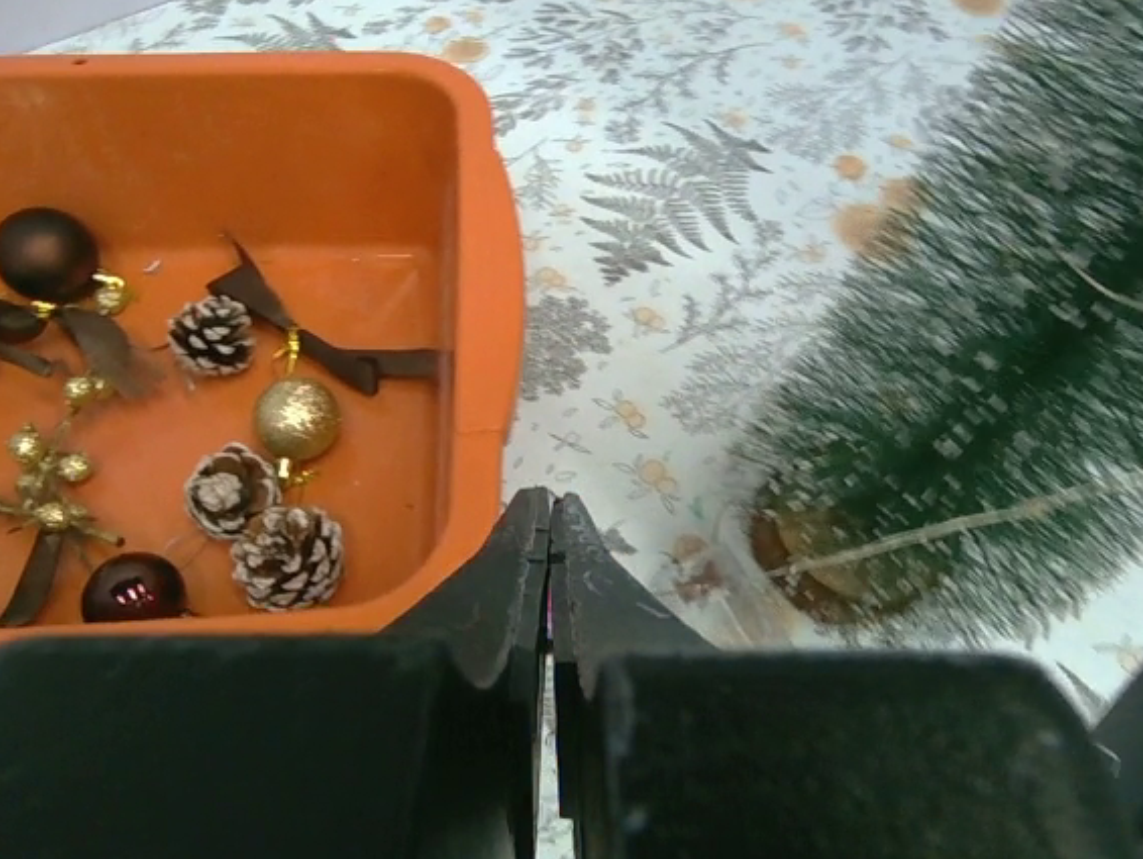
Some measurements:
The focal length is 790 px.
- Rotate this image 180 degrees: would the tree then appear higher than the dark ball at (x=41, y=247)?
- Yes
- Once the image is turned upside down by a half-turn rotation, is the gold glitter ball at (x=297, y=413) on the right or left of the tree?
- Right
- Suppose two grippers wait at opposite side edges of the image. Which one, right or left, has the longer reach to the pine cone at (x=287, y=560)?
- Right
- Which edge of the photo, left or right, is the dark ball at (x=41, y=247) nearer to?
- Left
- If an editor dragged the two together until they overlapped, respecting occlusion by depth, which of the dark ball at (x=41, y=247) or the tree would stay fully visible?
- The tree
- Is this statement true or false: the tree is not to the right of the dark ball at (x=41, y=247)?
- False
